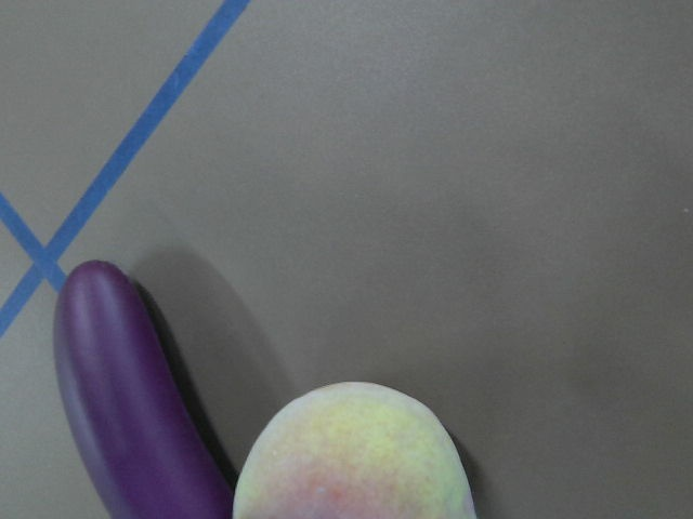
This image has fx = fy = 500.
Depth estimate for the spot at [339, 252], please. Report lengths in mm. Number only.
192
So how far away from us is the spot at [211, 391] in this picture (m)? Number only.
0.211
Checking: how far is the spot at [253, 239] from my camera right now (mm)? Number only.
204
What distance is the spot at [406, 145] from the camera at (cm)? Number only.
18.3
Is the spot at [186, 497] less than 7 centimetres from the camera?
no
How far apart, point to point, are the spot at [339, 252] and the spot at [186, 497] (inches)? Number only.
4.1
